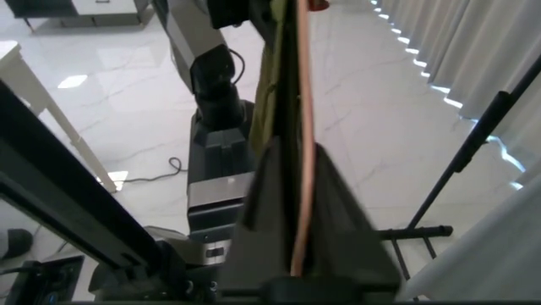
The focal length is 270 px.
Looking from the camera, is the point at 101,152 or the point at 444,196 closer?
the point at 444,196

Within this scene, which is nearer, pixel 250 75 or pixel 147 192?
pixel 147 192

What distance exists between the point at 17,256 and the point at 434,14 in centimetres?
278.8

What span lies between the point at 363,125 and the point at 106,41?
2667 mm

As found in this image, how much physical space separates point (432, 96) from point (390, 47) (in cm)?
70.5

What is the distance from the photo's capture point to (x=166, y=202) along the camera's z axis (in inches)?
53.03

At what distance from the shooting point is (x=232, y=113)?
0.54 meters

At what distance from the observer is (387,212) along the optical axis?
4.209 feet

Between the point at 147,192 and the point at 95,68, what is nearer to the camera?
the point at 147,192

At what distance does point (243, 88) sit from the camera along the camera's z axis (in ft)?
6.38

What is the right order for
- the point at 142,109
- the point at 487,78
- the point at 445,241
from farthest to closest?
1. the point at 142,109
2. the point at 487,78
3. the point at 445,241

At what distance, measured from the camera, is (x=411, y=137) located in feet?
5.26

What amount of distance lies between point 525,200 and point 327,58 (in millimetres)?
2011

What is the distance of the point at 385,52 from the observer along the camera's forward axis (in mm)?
2272

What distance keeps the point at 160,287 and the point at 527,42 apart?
1.81 metres

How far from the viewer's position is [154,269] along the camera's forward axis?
29.8 centimetres

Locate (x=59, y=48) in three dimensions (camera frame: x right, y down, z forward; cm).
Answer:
(-214.4, -104.3, 274.1)

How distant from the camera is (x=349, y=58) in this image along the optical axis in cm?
224.5

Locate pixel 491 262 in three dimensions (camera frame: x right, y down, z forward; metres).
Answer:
(0.431, 0.215, 0.521)

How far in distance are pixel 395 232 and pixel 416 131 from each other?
0.73m

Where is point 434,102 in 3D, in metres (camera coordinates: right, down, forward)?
(1.107, -0.329, 1.814)

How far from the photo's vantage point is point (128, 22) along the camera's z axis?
2926 millimetres

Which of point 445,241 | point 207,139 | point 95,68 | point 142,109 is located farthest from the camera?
point 95,68
